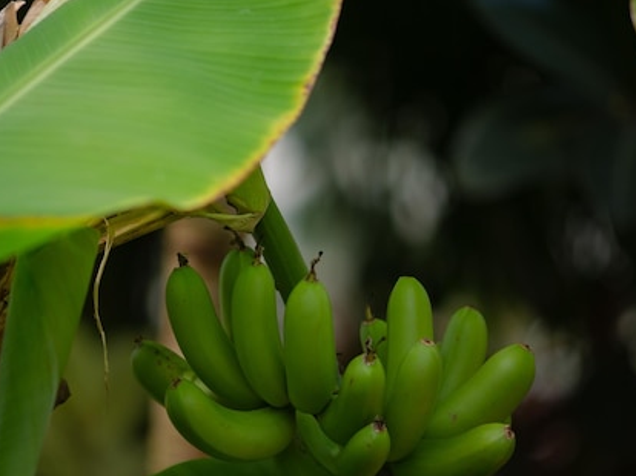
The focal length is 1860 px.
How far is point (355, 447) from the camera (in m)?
1.309
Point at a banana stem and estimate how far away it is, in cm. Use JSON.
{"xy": [280, 249], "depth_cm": 138.6}
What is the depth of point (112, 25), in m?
1.305
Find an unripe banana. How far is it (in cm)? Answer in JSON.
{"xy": [309, 346], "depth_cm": 131.4}
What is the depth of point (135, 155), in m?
1.116
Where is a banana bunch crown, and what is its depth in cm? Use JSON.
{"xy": [329, 406], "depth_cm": 135.7}
